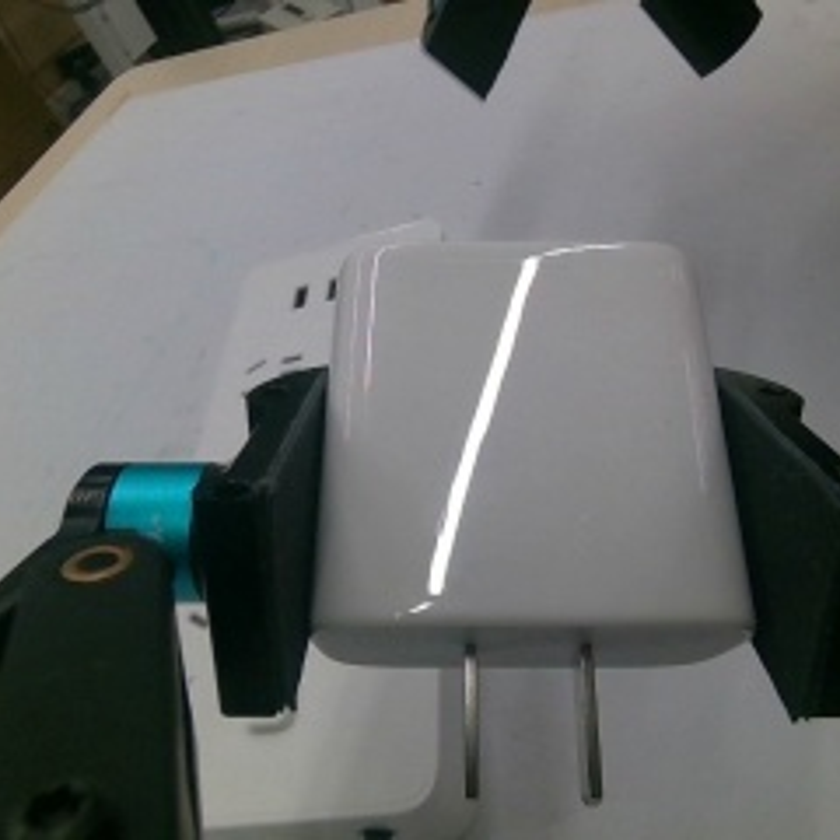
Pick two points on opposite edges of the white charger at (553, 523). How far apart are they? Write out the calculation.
True size ≈ 5.0 cm
Edge pixels: (320, 523), (736, 523)
Apparent size = 736 - 320 = 416 px
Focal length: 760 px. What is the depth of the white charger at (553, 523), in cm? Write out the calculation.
Distance from the camera = focal length * true size / apparent size = 760 * 5.0 / 416 = 9.1 cm
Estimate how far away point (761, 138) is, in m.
0.32
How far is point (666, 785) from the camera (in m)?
0.18
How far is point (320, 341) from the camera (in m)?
0.27
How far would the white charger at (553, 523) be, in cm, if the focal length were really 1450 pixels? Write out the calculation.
Distance from the camera = focal length * true size / apparent size = 1450 * 5.0 / 416 = 17.4 cm
